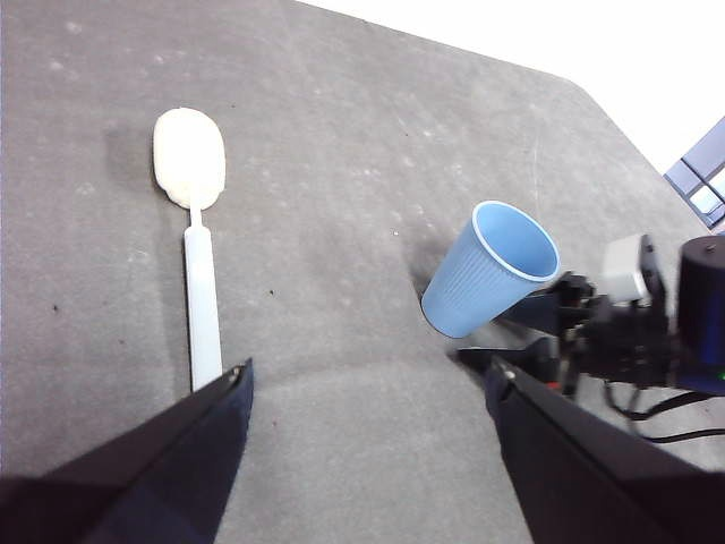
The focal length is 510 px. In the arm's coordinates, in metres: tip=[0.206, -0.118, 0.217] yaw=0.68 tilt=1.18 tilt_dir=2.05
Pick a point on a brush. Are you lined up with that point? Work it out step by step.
Brush: at (198, 295)
Going straight down, the gripper lands: below the picture
Error right in the picture ≈ -0.044 m
Error up in the picture ≈ 0.165 m
Picture right, in the arm's axes = (cos(yaw), sin(yaw)) = (cos(0.68), sin(0.68)) = (0.778, 0.629)
Picture up, in the arm's axes = (-sin(yaw), cos(yaw)) = (-0.629, 0.778)
Move = error right × picture right + error up × picture up = -0.044 × (0.778, 0.629) + 0.165 × (-0.629, 0.778) = (-0.138, 0.101) m
Goal = tip + move = (0.206, -0.118) + (-0.138, 0.101) = (0.068, -0.017) m
Distance to move = √((-0.138)² + 0.101²) = 0.171 m
Lined up (within 0.02 m)? 0.171 ≥ 0.02, so no
